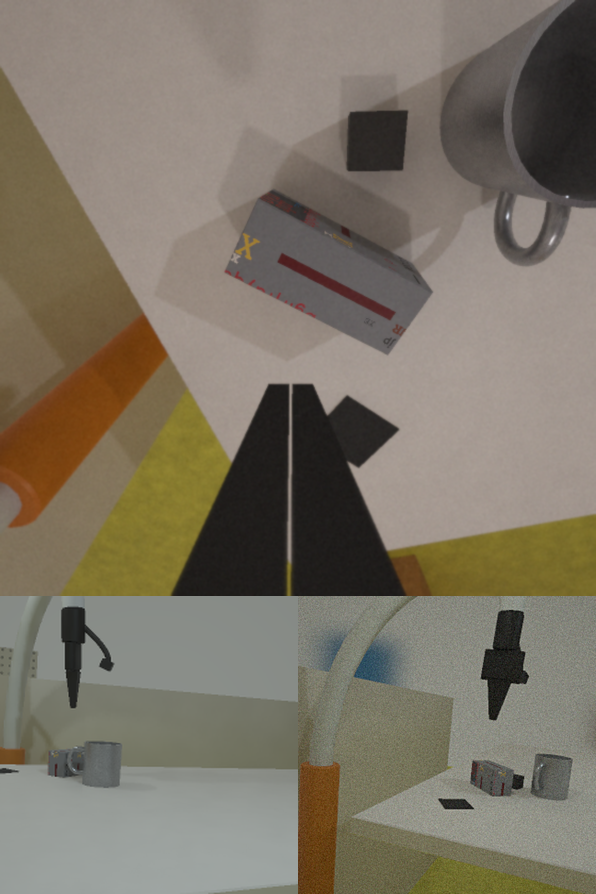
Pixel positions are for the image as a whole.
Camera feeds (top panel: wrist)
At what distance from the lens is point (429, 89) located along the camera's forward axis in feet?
0.739

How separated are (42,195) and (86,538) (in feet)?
1.981

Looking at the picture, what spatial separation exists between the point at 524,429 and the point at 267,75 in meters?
0.335

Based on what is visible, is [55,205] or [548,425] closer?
[548,425]

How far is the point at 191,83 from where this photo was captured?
0.235m

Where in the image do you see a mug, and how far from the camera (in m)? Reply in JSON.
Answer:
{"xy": [538, 122], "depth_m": 0.223}

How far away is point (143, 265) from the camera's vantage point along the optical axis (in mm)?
284

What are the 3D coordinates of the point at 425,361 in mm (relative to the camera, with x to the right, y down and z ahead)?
(102, 51, 294)

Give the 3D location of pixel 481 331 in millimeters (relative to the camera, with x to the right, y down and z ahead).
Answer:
(140, 26, 280)

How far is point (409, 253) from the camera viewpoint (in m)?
0.263

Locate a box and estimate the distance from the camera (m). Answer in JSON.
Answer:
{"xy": [328, 271], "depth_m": 0.210}

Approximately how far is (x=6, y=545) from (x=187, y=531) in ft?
4.668

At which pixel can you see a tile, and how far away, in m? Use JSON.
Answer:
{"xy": [360, 430], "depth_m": 0.322}

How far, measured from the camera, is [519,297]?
26.8 cm

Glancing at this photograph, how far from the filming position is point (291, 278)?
0.214m

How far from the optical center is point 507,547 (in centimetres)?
153.1

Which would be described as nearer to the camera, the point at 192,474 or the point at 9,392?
the point at 9,392

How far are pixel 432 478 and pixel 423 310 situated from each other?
0.557ft

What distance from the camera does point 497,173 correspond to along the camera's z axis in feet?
0.576

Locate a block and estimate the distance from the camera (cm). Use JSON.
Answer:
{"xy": [376, 140], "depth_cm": 20.9}

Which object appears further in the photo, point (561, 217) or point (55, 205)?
point (55, 205)
